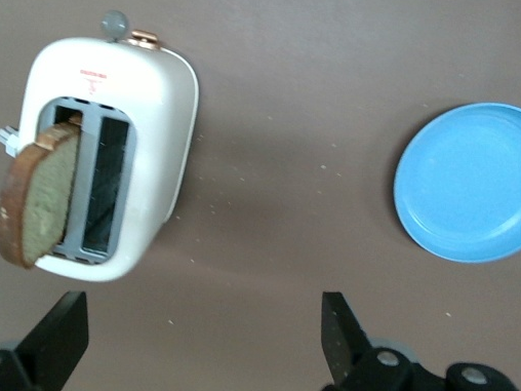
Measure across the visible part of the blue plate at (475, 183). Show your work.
Actual size ≈ 19.9 cm
Opposite edges: (474, 104), (474, 262)
Size in the image = 262 - 104 = 158 px
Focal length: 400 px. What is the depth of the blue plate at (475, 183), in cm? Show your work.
Distance = focal length * actual size / size in the image = 400 * 19.9 / 158 = 50.4 cm
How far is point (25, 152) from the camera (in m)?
0.29
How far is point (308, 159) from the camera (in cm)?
50.1
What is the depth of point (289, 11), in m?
0.47
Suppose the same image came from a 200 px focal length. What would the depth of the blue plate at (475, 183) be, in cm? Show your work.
Distance = focal length * actual size / size in the image = 200 * 19.9 / 158 = 25.2 cm
